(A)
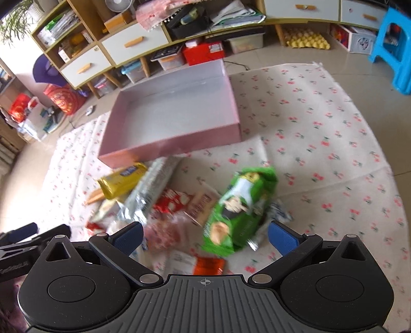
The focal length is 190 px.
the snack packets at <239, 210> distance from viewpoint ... 19.7 cm
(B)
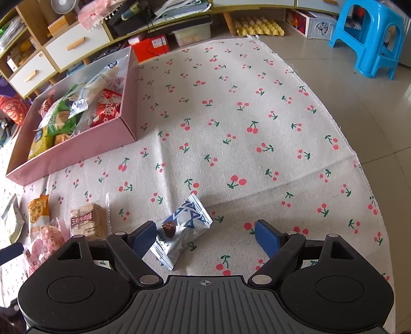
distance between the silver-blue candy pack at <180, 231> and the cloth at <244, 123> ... 13.3 cm
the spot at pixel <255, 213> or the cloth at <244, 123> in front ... the spot at pixel <255, 213>
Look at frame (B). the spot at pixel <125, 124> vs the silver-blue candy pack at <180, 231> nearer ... the silver-blue candy pack at <180, 231>
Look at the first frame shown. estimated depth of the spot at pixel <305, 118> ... 27.9 cm
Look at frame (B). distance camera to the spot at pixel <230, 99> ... 22.1 cm
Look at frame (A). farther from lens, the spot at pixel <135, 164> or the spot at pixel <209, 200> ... the spot at pixel <135, 164>
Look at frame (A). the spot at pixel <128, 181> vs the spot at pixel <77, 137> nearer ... the spot at pixel <128, 181>
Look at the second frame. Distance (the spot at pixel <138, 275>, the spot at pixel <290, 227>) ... 13.2 cm
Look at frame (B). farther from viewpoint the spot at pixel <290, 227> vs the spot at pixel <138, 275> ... the spot at pixel <290, 227>
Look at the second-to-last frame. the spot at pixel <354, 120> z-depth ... 24.1 cm
